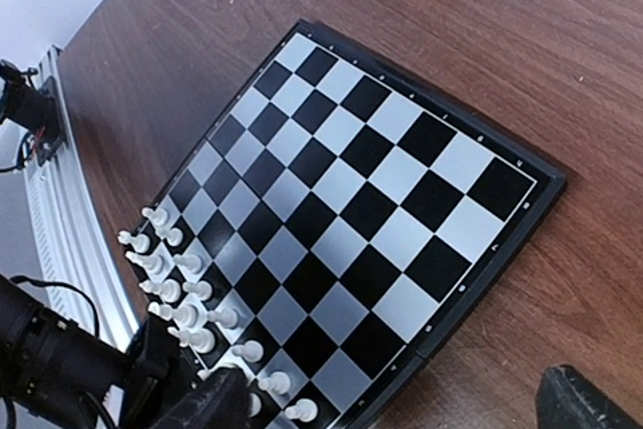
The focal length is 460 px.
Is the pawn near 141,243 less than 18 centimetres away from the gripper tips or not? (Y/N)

N

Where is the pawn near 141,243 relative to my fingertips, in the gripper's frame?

left: 22.7 centimetres, down: 13.6 centimetres, forward: 24.2 centimetres

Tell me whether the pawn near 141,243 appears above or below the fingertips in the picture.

above

